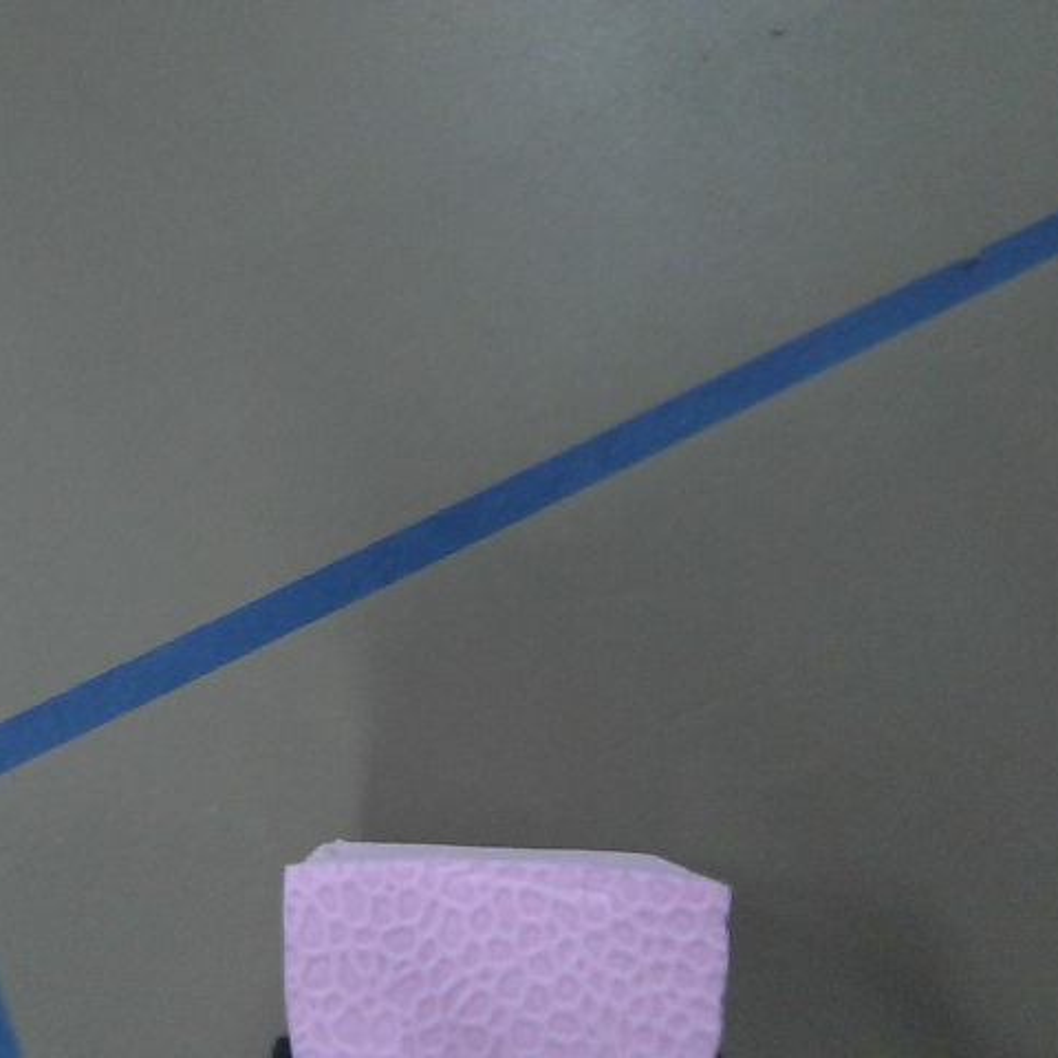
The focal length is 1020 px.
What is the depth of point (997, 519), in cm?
23.3
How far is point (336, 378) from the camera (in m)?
0.239
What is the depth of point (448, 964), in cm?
15.9
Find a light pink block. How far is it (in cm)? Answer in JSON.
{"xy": [508, 959], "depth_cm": 15.9}
